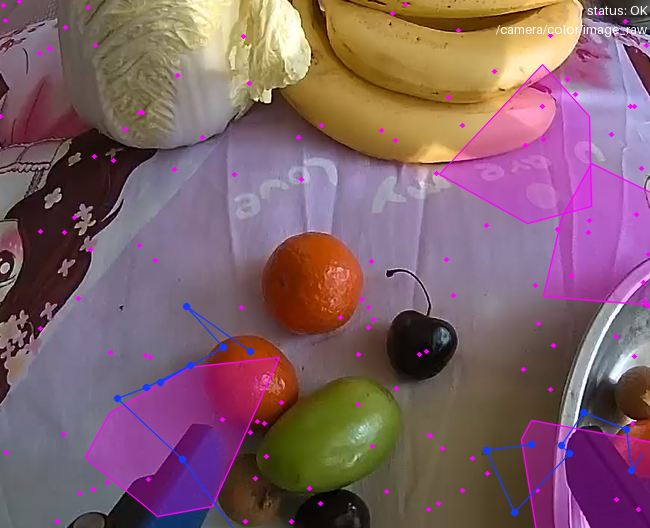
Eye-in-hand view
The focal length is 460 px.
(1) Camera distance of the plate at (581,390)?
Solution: about 14.3 centimetres
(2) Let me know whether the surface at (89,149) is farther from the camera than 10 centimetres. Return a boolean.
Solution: true
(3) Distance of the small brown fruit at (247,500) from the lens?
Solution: about 14.1 centimetres
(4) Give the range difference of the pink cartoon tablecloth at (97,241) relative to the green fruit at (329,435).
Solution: about 7.5 centimetres
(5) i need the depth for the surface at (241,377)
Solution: about 15.2 centimetres
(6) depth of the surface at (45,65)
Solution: about 30.3 centimetres
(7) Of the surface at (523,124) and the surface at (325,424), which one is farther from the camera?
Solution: the surface at (523,124)
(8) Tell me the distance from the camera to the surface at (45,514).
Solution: about 15.1 centimetres
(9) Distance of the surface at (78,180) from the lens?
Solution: about 23.6 centimetres
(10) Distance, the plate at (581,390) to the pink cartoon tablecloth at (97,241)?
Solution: about 23.0 centimetres
